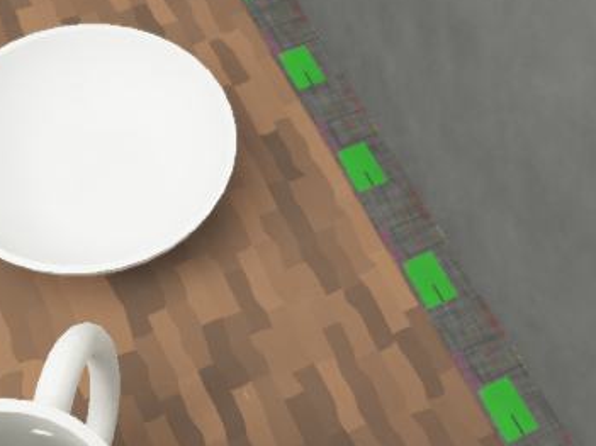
What is the true 3D distance from the surface at (x=262, y=338) to the bowl at (x=84, y=150) (centimeters)? Answer in a sentence.
Taking depth into account, the surface at (x=262, y=338) and the bowl at (x=84, y=150) are 11.9 cm apart.
Report the depth value at the surface at (x=262, y=9). Answer in centimeters. Answer in a sentence.
The estimated depth of the surface at (x=262, y=9) from the camera is 126.5 cm.
camera distance: the bowl at (x=84, y=150) less than the surface at (x=523, y=267)? Write 1 for yes and 0 for no.
1
Depth estimate for the surface at (x=345, y=102), please. Answer in centimeters. Answer in a sentence.
Relative to the camera, the surface at (x=345, y=102) sits at a depth of 118.7 cm.
More than 20 cm between the camera and the surface at (x=394, y=336)? Write 1 for yes and 0 for no.
1
Could you estimate how far the surface at (x=192, y=367) is from the camera (centimeters)? Answer in a sentence.
In this image, the depth of the surface at (x=192, y=367) is roughly 30.5 cm.
Tell me how far into the scene the surface at (x=262, y=338) sits, measured from the camera. Answer in centimeters. Answer in a sentence.
The depth of the surface at (x=262, y=338) is 31.3 cm.
